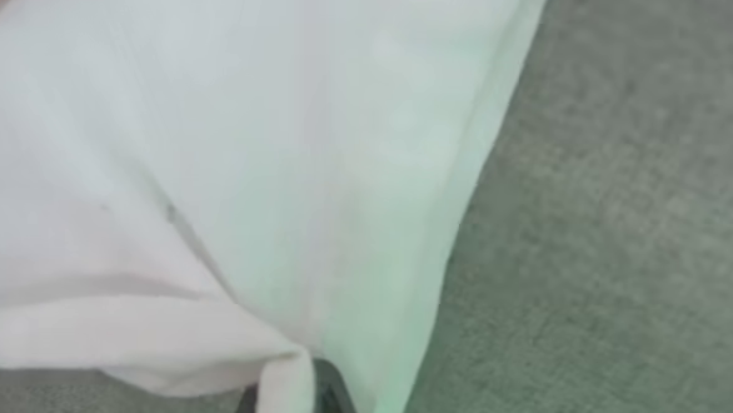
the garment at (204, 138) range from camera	104 mm
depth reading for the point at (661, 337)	115 mm
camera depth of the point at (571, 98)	113 mm
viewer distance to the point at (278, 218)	103 mm
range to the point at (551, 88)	113 mm
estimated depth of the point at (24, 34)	104 mm
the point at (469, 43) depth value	102 mm
